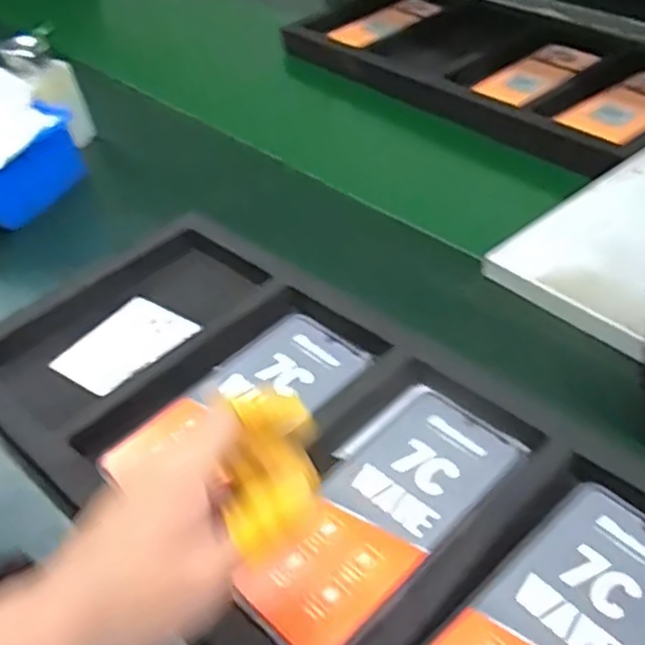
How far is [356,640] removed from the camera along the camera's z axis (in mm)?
341

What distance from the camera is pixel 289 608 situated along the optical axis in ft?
1.167

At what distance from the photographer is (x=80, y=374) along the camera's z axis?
1.709ft

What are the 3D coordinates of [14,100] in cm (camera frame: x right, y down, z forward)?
(-27.9, -20.2, 69.8)

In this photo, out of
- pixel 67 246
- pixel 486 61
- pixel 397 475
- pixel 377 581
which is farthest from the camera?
pixel 486 61

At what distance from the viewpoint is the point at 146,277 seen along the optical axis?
579 mm

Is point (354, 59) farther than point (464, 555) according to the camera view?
Yes

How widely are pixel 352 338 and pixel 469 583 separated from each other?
18.8 cm

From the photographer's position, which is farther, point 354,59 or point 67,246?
point 354,59

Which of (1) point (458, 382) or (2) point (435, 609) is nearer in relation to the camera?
(2) point (435, 609)

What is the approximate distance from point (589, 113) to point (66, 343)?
1.719 ft

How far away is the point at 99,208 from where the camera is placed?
72.0 centimetres

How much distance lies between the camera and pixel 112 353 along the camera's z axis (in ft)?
1.739

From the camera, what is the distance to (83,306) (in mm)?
554

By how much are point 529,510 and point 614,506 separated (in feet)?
0.142

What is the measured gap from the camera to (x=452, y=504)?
38.8 cm

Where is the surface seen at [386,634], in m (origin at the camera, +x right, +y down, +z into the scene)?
(0.030, 0.147, 0.341)

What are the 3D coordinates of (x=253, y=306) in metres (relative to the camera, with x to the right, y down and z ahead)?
(-0.048, -0.011, 0.520)

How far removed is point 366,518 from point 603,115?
1.664ft

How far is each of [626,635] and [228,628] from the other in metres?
0.184

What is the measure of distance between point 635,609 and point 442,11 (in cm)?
77.0

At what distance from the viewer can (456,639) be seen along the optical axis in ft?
1.095

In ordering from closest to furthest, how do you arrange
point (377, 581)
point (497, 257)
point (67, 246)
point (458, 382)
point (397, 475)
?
point (377, 581), point (397, 475), point (458, 382), point (497, 257), point (67, 246)
